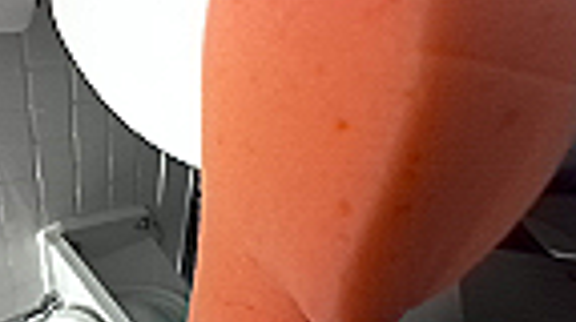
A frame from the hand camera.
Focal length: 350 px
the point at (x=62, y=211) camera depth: 0.857m
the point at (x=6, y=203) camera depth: 0.749m
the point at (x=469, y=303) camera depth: 0.370m
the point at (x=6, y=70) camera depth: 0.644m
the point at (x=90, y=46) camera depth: 0.345m
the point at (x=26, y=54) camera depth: 0.656m
